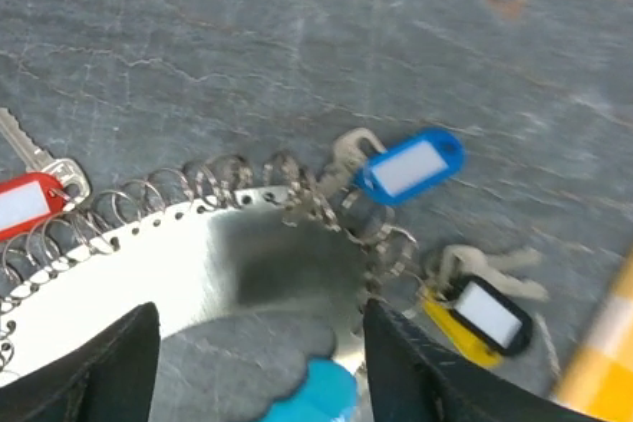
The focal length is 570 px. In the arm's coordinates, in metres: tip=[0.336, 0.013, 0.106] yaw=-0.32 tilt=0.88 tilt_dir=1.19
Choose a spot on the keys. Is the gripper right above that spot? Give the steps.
Keys: pixel (345, 157)
Going straight down, the gripper lands at: (245, 290)
Offset right in the picture ≈ 0.042 m
Offset up in the picture ≈ 0.057 m
Picture right, in the arm's axes = (cos(yaw), sin(yaw)) = (cos(-0.32), sin(-0.32)) = (0.949, -0.315)
Picture up, in the arm's axes = (-sin(yaw), cos(yaw)) = (0.315, 0.949)
Move = offset right * picture right + offset up * picture up = 0.042 * (0.949, -0.315) + 0.057 * (0.315, 0.949) = (0.058, 0.041) m
New position = tip + move = (0.336, 0.013) + (0.058, 0.041) = (0.394, 0.054) m
Length of the move = sqrt(0.058^2 + 0.041^2) = 0.071 m
Lined up (within 0.02 m)? 0.071 >= 0.02, so no
